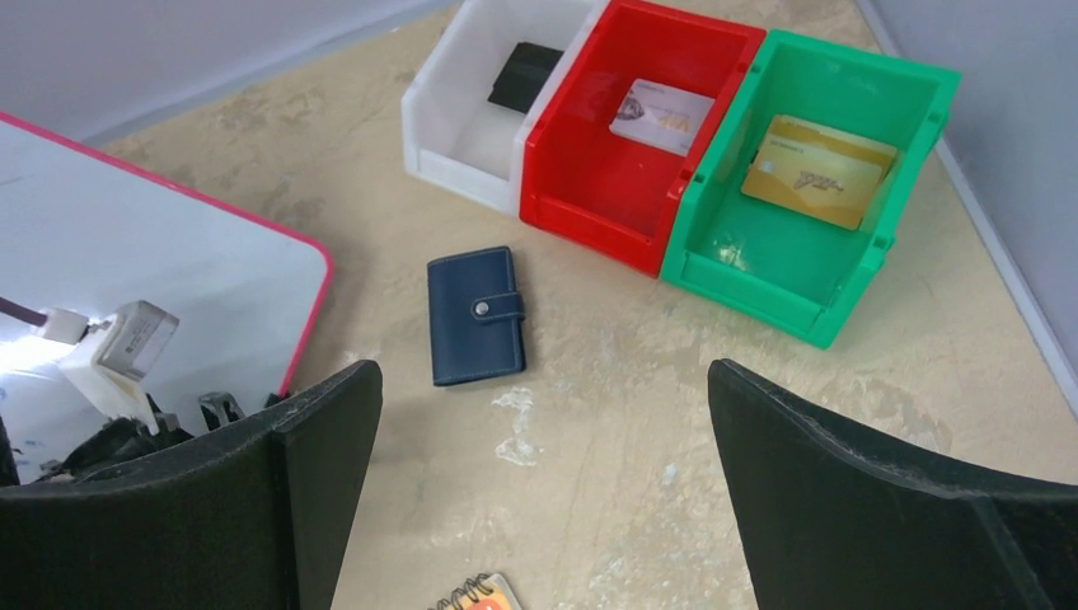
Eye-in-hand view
The horizontal direction the white bin seen at x=465, y=134 must move in the image to reach the green bin seen at x=783, y=266 is right.
If the robot picked up the red bin seen at x=604, y=181, it would carry it to the green bin seen at x=783, y=266 by moving it to the right in the frame.
If the green bin seen at x=783, y=266 were picked up and set down at the wallet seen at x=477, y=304, it would have traveled across the image to the left.
